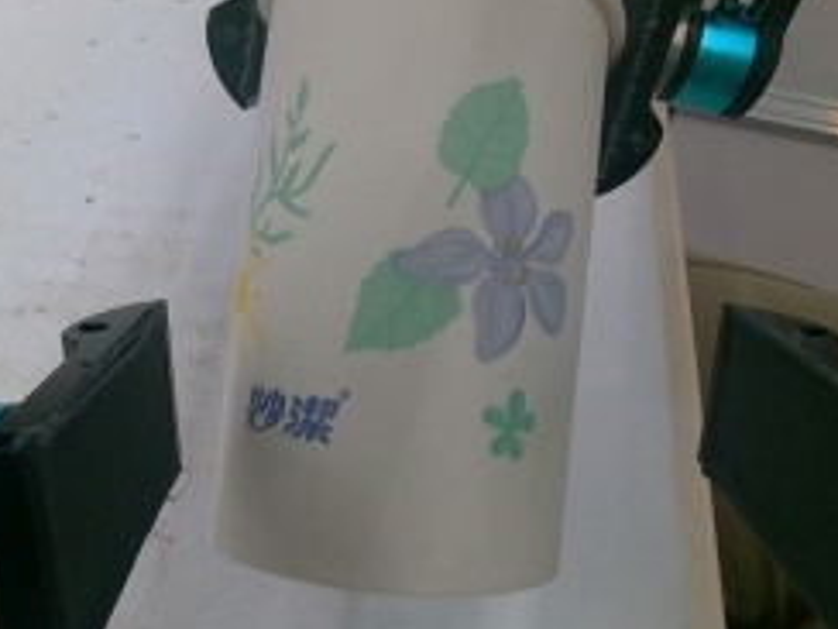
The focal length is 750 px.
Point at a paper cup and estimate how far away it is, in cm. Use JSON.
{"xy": [448, 25], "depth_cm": 9.1}
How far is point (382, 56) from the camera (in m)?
0.09
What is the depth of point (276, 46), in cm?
10.3
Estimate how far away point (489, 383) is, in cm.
9.6
